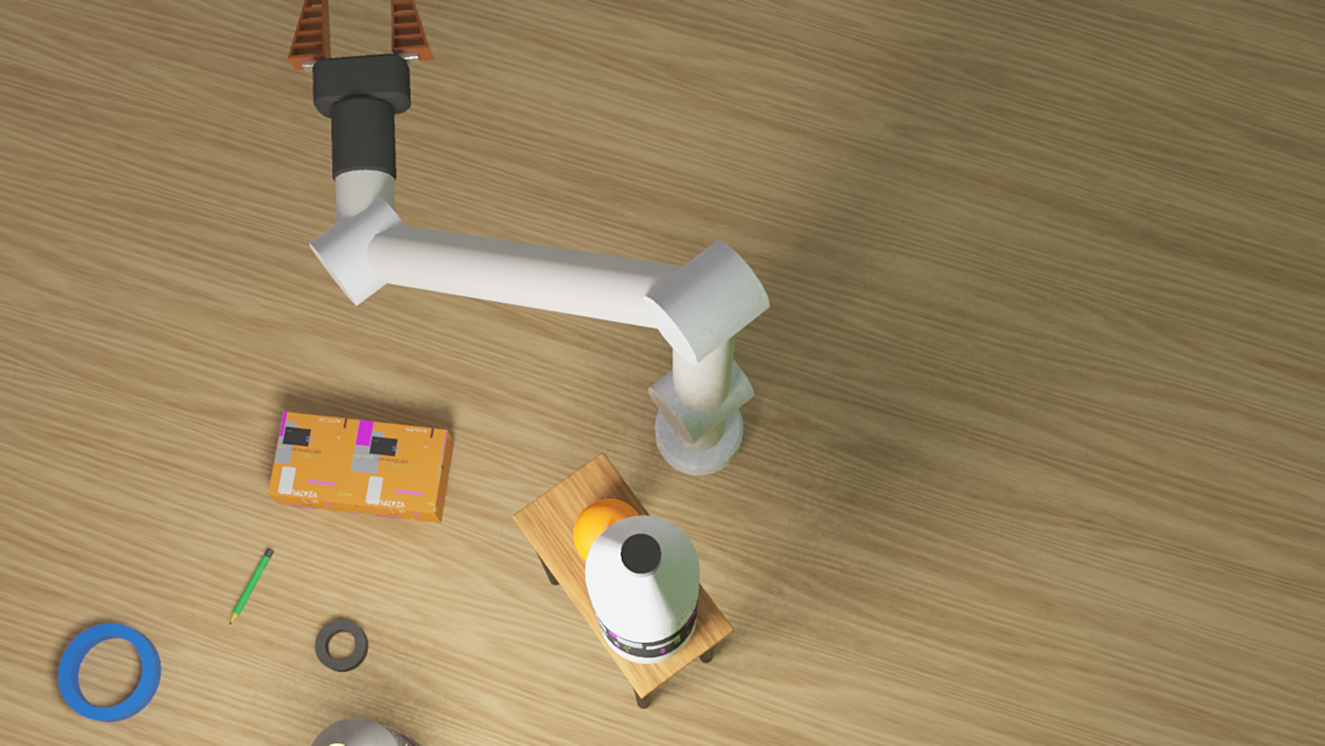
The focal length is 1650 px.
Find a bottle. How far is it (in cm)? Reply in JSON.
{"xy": [644, 588], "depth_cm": 122.1}
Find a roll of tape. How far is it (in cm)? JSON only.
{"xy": [327, 636], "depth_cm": 176.3}
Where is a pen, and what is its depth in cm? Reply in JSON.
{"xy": [252, 584], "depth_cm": 179.0}
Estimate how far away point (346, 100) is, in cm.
158.2
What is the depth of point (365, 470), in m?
1.776
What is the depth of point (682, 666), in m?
1.480
